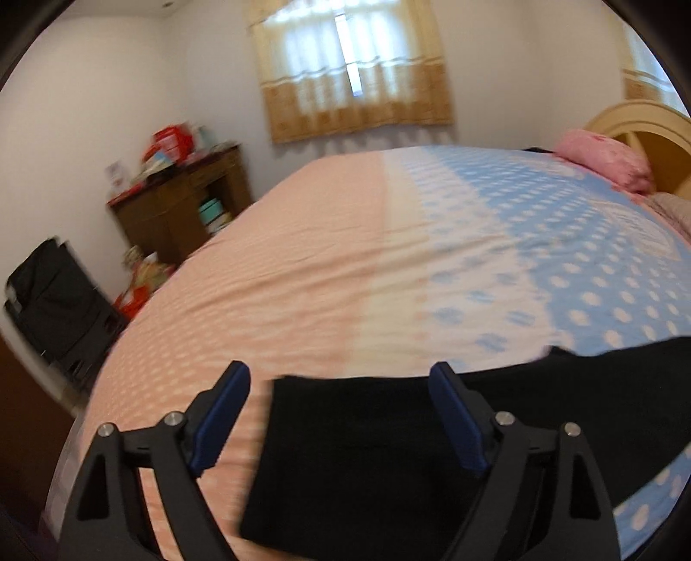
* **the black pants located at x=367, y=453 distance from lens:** 0.15 m
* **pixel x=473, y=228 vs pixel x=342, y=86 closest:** Pixel x=473, y=228
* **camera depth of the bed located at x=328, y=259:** 0.39 m
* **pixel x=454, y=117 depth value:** 1.66 m
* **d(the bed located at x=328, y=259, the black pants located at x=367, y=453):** 0.29 m
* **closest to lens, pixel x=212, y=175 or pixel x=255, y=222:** Pixel x=255, y=222
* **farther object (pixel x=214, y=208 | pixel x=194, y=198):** Pixel x=214, y=208
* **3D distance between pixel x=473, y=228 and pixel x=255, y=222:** 0.48 m
